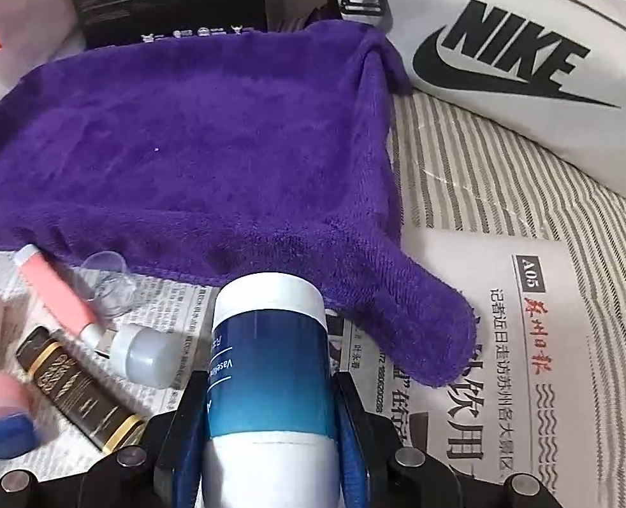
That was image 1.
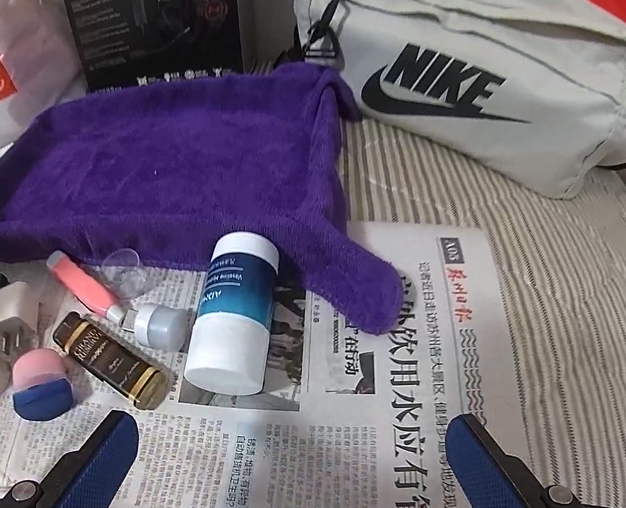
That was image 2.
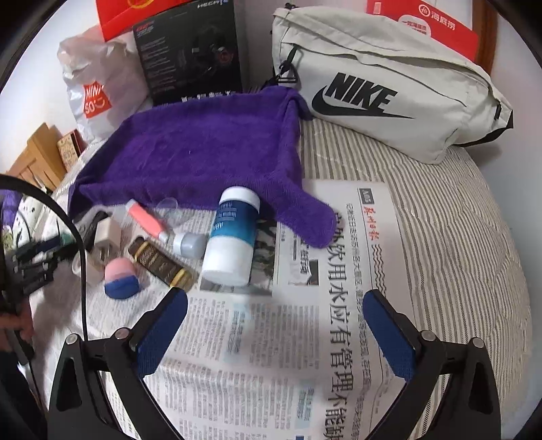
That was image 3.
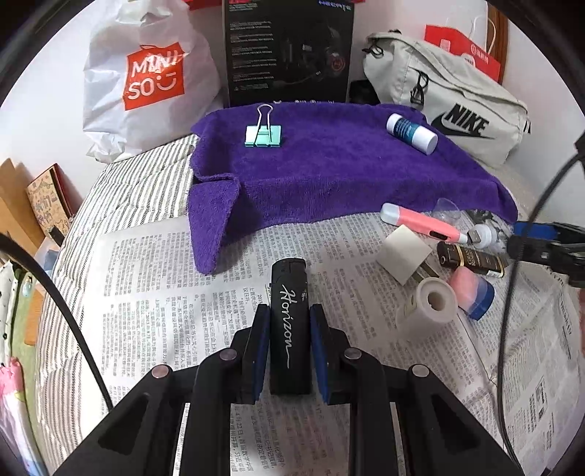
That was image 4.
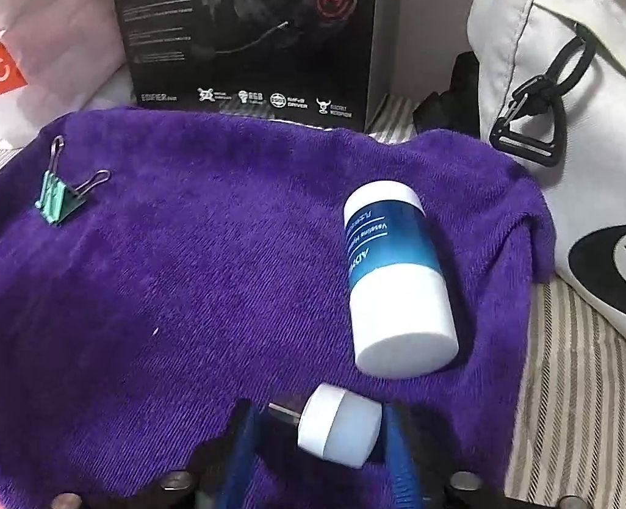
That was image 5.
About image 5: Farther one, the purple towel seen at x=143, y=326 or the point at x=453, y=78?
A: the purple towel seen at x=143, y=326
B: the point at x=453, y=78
B
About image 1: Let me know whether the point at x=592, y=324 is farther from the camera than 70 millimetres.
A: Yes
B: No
A
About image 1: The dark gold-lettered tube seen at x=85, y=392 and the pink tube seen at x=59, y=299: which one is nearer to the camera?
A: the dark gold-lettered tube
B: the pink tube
A
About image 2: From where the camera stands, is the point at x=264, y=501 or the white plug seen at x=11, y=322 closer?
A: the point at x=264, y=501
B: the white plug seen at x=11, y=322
A
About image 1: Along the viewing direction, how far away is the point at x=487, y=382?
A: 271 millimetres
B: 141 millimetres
B
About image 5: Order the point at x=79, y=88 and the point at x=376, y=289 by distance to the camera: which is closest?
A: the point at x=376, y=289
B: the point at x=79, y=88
A
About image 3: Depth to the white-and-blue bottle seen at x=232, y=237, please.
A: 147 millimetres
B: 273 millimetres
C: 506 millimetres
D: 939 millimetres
A
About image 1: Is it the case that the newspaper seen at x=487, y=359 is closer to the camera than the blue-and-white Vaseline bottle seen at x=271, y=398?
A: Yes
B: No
B
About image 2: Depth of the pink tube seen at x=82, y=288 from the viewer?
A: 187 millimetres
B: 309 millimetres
A
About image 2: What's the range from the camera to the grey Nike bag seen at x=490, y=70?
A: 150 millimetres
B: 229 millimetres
B
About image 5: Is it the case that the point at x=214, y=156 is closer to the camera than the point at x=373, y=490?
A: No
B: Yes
A
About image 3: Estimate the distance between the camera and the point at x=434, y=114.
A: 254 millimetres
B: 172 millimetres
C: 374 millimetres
B
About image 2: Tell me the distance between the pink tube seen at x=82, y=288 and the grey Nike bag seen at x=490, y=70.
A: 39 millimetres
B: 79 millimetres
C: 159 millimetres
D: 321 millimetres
D
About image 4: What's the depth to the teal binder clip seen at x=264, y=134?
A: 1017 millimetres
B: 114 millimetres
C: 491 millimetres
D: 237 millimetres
D
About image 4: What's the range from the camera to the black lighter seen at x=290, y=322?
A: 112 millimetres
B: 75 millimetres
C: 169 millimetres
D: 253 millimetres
A
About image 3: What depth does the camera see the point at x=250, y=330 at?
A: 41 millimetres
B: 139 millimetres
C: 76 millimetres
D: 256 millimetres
B
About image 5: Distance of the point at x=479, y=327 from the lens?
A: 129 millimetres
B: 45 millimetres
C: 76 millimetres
A
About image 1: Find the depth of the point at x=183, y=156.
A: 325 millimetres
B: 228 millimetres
B
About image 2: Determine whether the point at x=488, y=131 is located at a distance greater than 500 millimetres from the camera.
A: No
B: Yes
A
